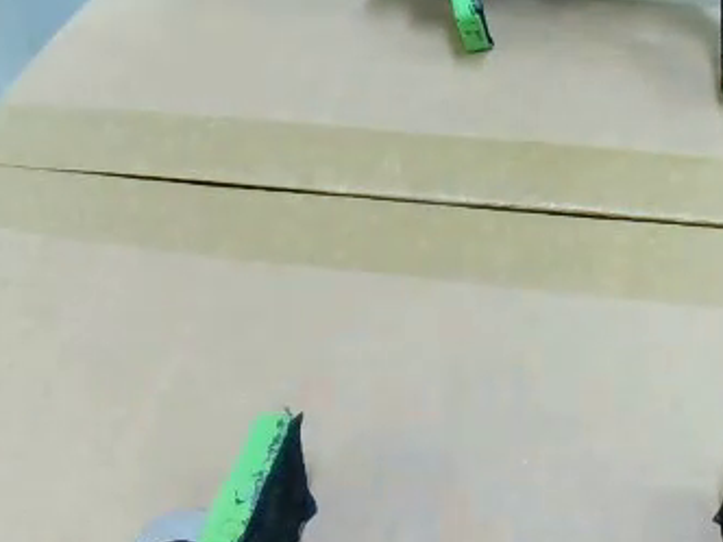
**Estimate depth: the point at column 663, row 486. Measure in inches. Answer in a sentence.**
The point at column 663, row 486 appears at a camera distance of 5.5 inches.

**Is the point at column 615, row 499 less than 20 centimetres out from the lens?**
yes

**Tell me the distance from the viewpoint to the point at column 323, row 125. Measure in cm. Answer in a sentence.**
The point at column 323, row 125 appears at a camera distance of 23.3 centimetres.

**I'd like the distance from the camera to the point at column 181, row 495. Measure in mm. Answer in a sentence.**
The z-distance from the camera to the point at column 181, row 495 is 150 millimetres.

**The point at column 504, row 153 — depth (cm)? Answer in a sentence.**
Relative to the camera, the point at column 504, row 153 sits at a depth of 21.5 centimetres.

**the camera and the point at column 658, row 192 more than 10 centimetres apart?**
yes

